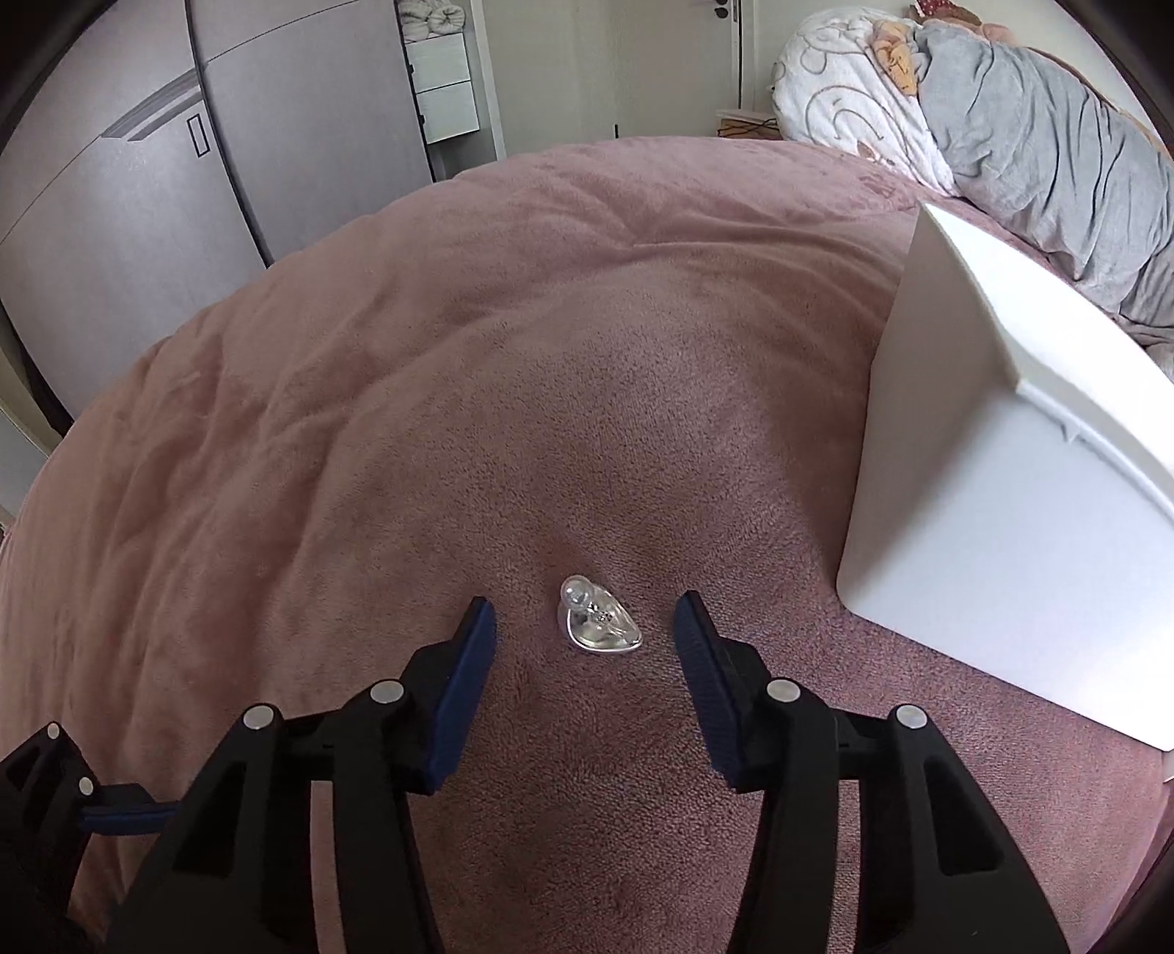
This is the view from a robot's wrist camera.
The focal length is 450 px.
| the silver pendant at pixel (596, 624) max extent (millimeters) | 26 |
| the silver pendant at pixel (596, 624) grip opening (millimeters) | 17 |
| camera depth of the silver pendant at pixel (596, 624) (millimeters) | 123 |
